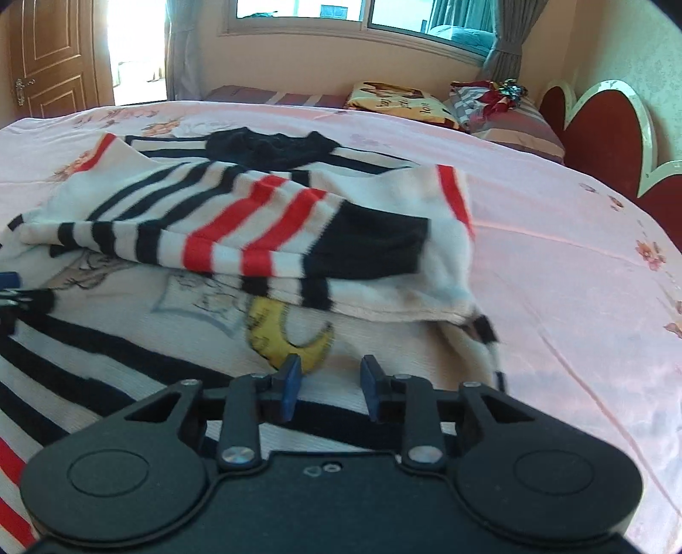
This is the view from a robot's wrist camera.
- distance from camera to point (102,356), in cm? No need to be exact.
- 14 cm
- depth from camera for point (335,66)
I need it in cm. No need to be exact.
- 147 cm
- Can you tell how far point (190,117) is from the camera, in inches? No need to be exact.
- 16 in
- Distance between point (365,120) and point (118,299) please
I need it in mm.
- 413 mm
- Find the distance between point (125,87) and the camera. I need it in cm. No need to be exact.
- 261 cm
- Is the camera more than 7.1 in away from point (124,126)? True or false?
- True
